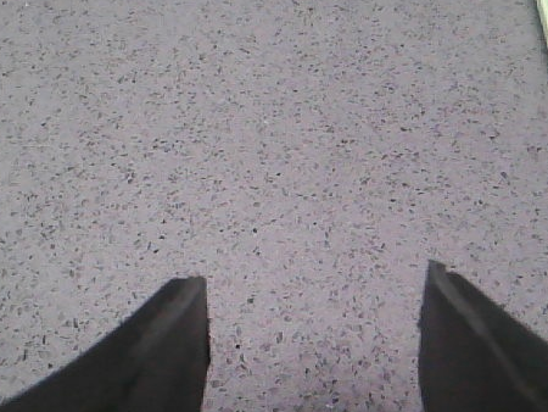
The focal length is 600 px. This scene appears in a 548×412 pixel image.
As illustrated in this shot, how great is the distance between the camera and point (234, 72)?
0.32 metres

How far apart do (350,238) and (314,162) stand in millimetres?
44

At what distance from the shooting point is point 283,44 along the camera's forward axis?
328 millimetres

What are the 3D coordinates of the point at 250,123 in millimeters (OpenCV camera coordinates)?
(-12, -41, 298)

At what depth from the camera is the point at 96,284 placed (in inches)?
10.08

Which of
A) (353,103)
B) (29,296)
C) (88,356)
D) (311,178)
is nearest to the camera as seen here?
(88,356)

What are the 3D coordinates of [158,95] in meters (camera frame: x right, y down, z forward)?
(-0.059, -0.057, 0.310)

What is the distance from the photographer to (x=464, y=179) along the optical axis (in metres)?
0.28

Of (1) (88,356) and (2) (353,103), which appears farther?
(2) (353,103)

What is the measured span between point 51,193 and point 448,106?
0.648 feet

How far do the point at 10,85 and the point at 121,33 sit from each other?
64 mm

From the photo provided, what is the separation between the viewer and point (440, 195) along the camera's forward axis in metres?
0.27

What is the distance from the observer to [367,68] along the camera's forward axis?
318 mm

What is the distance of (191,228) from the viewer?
26.8 cm

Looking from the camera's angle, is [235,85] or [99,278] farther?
[235,85]

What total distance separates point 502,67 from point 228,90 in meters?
0.15

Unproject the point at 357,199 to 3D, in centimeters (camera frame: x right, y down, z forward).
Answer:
(3.9, -0.3, 27.4)

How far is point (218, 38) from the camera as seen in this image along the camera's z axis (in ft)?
1.09

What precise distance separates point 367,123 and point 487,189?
0.220ft

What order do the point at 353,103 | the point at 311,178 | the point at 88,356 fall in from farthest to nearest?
the point at 353,103, the point at 311,178, the point at 88,356

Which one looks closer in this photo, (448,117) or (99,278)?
(99,278)

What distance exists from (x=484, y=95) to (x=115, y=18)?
0.21m

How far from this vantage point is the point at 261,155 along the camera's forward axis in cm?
28.8
